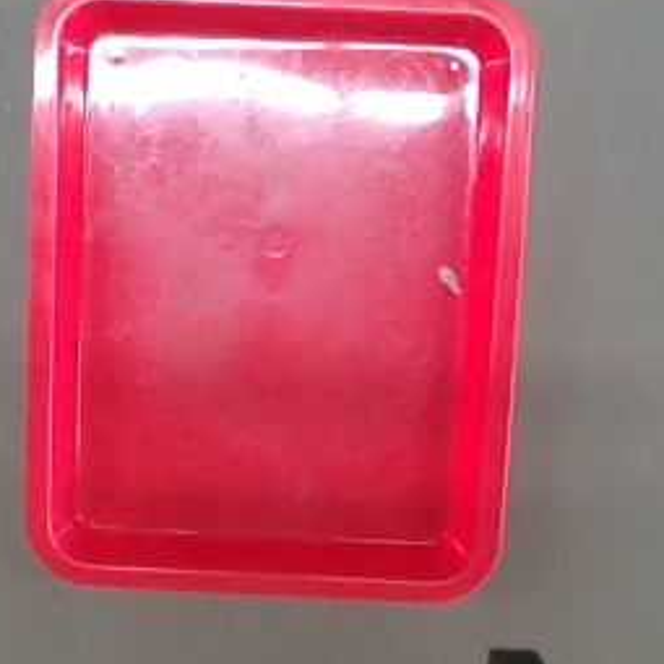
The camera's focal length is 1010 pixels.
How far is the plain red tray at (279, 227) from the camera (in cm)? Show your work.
Actual size ~ 26.4 cm
Opposite edges: (31, 277), (517, 298)
Apparent size = sqrt((517 - 31)**2 + (298 - 277)**2) = 486 px
Depth = focal length * actual size / apparent size = 1010 * 26.4 / 486 = 54.9 cm
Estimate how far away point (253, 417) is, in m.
0.583
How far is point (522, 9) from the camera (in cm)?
55.7
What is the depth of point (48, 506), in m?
0.562
